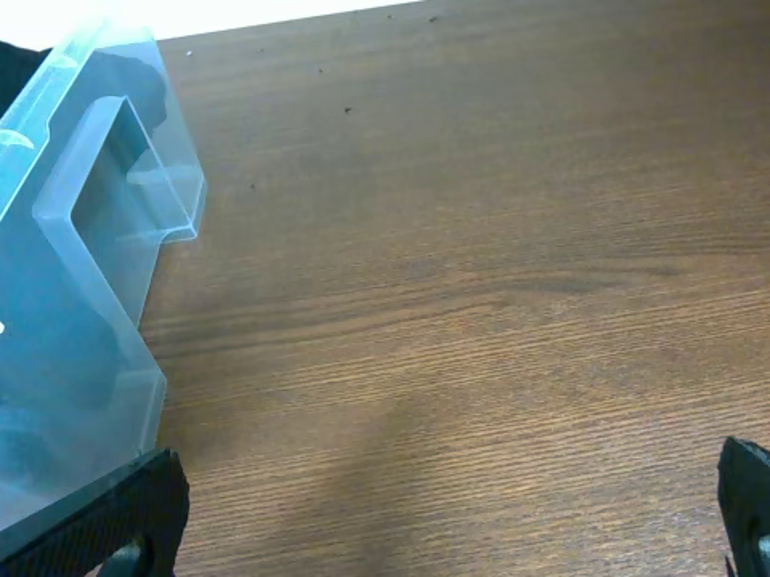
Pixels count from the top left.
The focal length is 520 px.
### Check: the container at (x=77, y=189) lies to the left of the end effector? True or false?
True.

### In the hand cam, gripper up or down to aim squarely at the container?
Up.

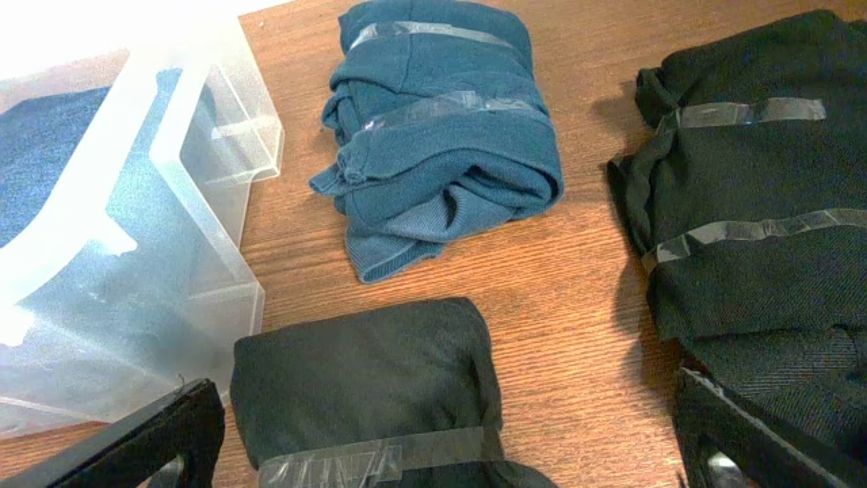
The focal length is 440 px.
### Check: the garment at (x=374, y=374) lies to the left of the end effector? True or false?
True.

